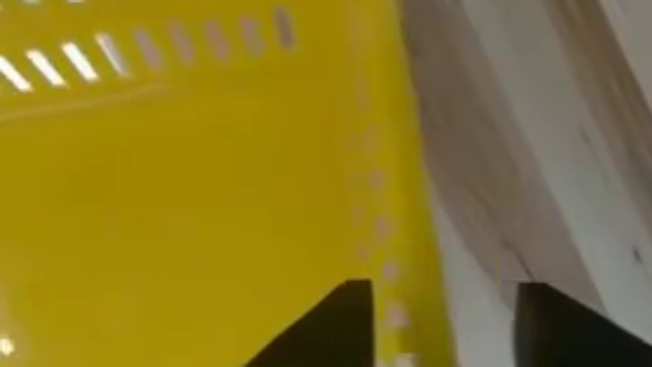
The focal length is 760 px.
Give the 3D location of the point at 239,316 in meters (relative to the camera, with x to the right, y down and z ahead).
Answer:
(-0.018, 0.029, 0.165)

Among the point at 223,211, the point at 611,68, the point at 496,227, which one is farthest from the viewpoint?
the point at 496,227

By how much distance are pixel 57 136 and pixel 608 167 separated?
0.589ft

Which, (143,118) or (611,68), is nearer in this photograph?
(143,118)

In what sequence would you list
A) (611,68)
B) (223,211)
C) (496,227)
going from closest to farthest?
(223,211) < (611,68) < (496,227)

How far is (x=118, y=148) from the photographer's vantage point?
0.562 ft

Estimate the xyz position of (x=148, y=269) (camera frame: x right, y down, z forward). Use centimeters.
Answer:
(-3.8, 1.9, 16.9)

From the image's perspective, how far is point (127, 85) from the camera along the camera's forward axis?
0.558ft

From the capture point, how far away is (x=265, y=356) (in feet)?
0.262

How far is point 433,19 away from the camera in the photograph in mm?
282

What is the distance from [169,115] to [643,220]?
6.70 inches

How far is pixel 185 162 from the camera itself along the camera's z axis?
0.557 ft

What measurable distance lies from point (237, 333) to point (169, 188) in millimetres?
35

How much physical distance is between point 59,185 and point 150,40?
0.041m

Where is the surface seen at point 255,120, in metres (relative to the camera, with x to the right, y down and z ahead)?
(-0.015, -0.014, 0.169)

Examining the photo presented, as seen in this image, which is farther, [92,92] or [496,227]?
[496,227]

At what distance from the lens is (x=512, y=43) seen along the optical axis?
266mm

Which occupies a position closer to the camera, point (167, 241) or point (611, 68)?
point (167, 241)

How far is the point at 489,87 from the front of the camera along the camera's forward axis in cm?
27.6

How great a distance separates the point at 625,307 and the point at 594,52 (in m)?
0.093

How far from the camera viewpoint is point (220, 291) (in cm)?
16.6

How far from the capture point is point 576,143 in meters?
0.263

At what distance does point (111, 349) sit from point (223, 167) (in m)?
0.047
